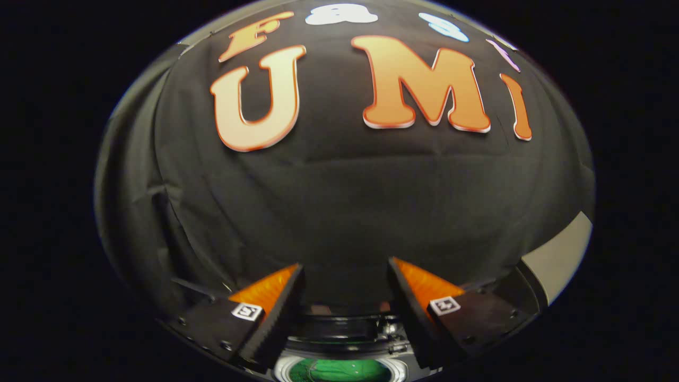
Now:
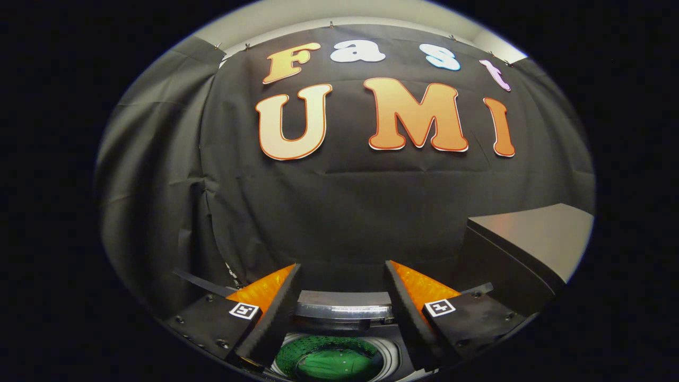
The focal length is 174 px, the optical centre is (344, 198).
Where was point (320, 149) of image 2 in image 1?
[294, 132]
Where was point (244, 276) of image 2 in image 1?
[235, 284]
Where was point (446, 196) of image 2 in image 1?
[463, 187]
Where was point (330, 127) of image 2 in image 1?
[305, 100]
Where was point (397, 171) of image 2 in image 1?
[403, 156]
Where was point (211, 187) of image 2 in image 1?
[174, 194]
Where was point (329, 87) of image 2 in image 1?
[301, 49]
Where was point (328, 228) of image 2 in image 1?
[317, 231]
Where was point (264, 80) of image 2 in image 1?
[221, 58]
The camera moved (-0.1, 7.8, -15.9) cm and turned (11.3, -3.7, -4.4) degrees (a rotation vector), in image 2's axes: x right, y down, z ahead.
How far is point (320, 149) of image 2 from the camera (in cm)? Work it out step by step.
In image 1: (294, 132)
Lens distortion: too large to triangulate
Depth ≈ 58.9 cm
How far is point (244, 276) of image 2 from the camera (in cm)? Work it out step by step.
In image 1: (235, 284)
Lens distortion: too large to triangulate
Depth ≈ 72.0 cm
